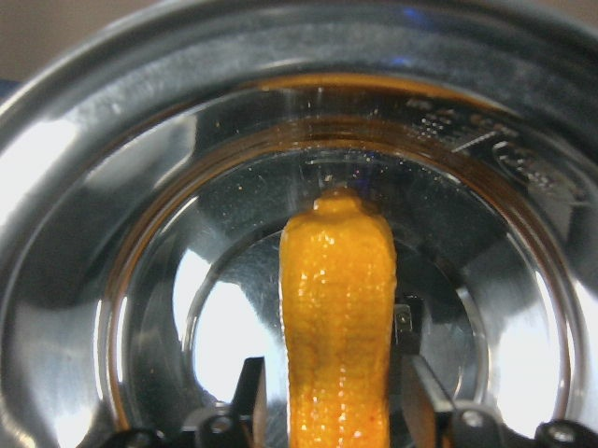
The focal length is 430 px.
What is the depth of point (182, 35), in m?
0.102
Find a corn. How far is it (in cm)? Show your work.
Position in the image: (337, 247)
Opposite edges: (282, 318), (391, 318)
Span in pixels = 391 - 282 = 109 px
True span ~ 3.8 cm
Depth = focal length * true span / span in pixels = 430 * 3.8 / 109 = 15.0 cm
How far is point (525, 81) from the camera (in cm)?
10.4
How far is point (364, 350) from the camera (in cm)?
14.6
